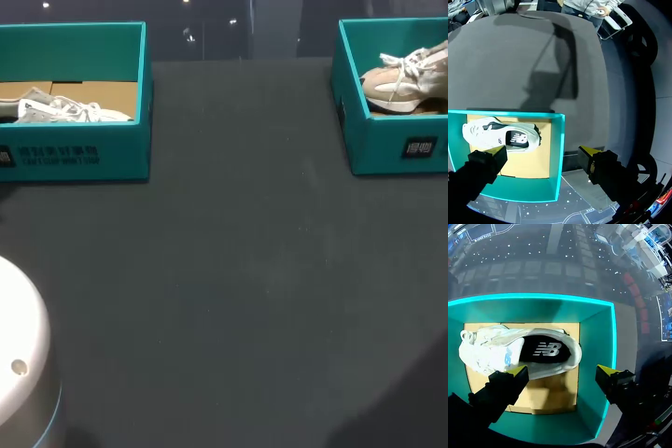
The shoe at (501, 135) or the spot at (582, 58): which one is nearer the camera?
shoe at (501, 135)
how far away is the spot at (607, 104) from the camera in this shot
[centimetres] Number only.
44.0
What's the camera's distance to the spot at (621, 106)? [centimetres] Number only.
141.2
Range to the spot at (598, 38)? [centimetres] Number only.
44.0
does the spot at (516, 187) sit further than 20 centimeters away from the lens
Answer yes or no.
Yes.
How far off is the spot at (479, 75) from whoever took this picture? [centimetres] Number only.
29.0
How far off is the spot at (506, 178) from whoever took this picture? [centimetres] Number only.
29.4
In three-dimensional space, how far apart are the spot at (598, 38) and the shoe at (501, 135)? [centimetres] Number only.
67.3
